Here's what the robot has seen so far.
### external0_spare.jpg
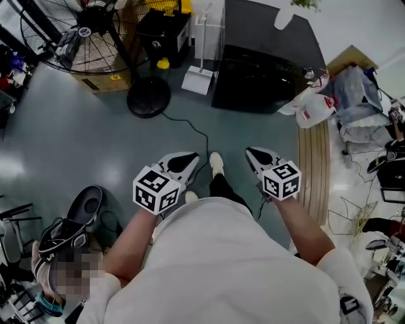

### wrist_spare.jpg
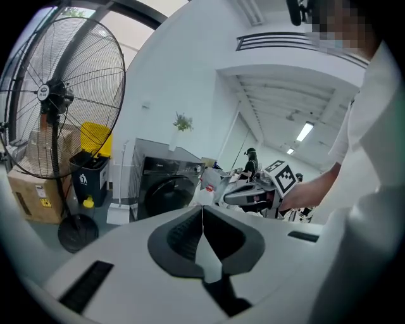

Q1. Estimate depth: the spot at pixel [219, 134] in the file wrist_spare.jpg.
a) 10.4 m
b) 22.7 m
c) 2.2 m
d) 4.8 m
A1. c)

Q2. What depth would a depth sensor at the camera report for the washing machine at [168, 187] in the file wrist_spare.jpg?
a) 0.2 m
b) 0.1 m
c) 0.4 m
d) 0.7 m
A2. d)

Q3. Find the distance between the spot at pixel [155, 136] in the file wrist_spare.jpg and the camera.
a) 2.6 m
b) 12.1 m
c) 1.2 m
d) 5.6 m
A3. c)

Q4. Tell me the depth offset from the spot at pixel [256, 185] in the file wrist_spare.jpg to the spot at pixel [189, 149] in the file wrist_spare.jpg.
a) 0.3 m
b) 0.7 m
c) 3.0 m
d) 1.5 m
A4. d)

